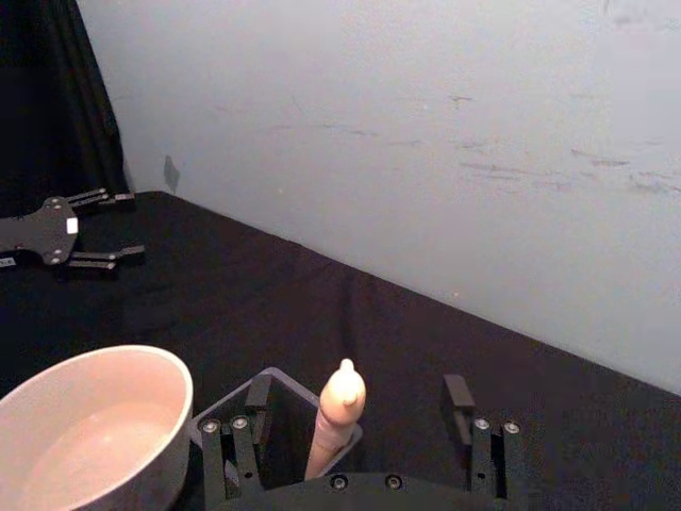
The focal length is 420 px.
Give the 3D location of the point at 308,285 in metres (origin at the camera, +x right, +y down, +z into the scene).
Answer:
(-0.037, 0.037, 0.513)

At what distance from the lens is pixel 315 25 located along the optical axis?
456 millimetres

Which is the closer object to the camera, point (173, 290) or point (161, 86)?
point (173, 290)

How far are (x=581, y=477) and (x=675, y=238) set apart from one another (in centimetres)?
18.6

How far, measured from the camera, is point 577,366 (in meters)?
0.371

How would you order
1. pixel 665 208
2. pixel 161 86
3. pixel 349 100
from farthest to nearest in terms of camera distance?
pixel 161 86
pixel 349 100
pixel 665 208

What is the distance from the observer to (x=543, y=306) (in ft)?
1.307

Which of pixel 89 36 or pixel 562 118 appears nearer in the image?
pixel 562 118

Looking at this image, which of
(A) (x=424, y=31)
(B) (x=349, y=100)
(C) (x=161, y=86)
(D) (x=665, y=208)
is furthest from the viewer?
(C) (x=161, y=86)

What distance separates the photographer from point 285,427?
219mm

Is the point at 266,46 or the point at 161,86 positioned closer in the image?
the point at 266,46

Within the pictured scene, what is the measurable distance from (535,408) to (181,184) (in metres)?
0.717

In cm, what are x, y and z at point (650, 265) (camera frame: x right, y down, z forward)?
(24.5, 0.8, 32.5)

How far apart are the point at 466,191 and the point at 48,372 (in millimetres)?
380

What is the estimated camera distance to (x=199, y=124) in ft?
2.252

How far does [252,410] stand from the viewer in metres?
0.143

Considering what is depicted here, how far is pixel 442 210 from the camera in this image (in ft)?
1.431

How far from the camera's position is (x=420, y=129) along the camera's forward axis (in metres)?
0.418

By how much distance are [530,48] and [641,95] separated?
0.284ft

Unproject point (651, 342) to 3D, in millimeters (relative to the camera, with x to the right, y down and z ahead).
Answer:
(261, 72, 345)

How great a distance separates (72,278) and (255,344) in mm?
174

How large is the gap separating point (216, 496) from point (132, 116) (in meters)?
0.898

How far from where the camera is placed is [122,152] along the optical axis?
0.946 meters
